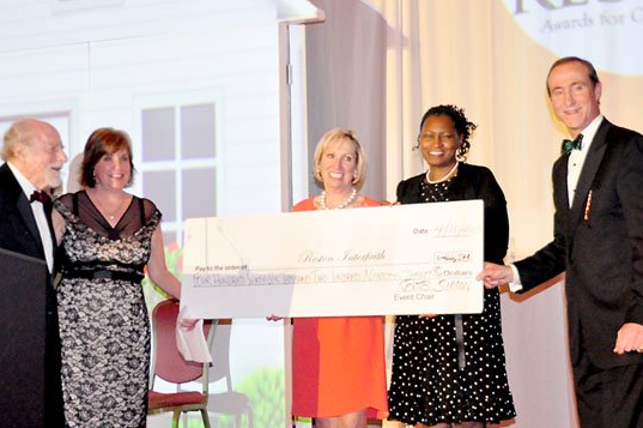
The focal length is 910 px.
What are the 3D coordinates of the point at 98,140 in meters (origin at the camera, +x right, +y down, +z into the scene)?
(-0.99, -0.33, 4.03)

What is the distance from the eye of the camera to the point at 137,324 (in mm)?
4009

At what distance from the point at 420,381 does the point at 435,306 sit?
565mm

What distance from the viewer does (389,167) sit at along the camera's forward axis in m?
5.88

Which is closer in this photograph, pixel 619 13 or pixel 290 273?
pixel 290 273

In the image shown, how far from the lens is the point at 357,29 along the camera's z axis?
5904 millimetres

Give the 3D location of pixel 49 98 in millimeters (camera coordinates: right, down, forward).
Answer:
(-1873, -792, 6232)

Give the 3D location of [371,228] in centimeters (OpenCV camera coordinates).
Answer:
(21, 6, 374)

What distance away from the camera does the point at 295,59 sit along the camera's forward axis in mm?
5861

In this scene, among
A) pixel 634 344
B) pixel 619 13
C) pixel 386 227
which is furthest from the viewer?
pixel 619 13

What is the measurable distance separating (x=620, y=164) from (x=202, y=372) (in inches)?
132

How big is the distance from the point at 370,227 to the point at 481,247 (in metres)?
0.48

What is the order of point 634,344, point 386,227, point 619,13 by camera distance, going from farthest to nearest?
point 619,13, point 386,227, point 634,344

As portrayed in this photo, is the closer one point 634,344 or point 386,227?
point 634,344

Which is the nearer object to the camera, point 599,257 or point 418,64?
point 599,257

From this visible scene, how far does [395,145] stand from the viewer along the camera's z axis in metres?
5.84

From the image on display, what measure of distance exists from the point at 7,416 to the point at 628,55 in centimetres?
448

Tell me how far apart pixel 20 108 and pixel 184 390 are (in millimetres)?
2272

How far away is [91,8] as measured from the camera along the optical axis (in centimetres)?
620

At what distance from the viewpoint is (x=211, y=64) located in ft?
19.3

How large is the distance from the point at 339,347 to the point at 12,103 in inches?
140

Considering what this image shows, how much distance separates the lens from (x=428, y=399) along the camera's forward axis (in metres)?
3.95

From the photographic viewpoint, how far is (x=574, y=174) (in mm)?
3054
